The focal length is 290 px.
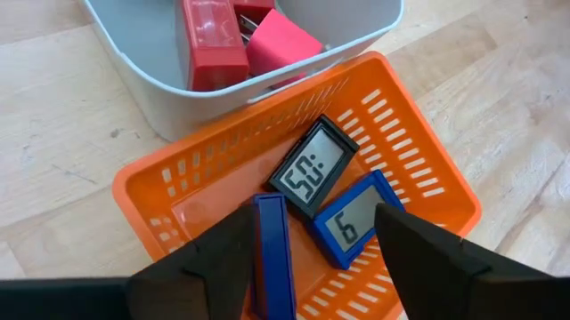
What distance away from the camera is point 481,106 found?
0.924 feet

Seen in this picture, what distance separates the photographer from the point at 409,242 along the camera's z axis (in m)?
0.081

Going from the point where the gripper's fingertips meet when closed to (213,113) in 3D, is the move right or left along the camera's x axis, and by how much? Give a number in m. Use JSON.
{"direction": "left", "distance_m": 0.040}

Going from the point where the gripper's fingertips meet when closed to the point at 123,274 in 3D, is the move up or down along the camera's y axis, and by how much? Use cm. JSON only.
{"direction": "down", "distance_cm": 3.9}

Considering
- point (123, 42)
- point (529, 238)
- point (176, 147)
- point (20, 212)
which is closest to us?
point (176, 147)

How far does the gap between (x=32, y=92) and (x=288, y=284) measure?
0.561 feet

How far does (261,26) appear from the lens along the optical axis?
0.173m

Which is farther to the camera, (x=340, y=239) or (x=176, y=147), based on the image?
(x=340, y=239)

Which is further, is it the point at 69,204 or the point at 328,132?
the point at 328,132

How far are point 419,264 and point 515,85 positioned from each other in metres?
0.336

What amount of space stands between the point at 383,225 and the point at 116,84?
0.549 feet

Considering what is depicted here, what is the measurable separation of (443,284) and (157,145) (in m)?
0.156

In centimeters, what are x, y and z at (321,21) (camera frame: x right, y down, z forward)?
(2.3, -9.4, 19.1)

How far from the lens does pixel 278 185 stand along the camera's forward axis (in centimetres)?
17.3

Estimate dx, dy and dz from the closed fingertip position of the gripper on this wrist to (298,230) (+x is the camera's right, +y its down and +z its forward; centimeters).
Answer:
(-0.3, 2.4, 7.2)

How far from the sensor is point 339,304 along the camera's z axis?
151 mm

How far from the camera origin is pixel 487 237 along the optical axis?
0.239m

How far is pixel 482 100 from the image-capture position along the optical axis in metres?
0.284

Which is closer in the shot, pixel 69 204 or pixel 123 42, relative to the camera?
pixel 69 204

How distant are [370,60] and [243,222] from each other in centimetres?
12.4

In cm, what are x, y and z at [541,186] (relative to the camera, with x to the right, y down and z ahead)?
(25.1, 2.3, 28.2)

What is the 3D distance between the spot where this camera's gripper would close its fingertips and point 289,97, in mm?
58

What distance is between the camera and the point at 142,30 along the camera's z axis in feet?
0.593

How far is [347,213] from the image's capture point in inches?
7.25

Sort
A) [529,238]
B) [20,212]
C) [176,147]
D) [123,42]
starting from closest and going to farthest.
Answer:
[176,147], [20,212], [123,42], [529,238]

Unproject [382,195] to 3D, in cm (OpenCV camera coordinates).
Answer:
(6.5, 2.2, 19.7)

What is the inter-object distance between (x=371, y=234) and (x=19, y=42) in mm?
235
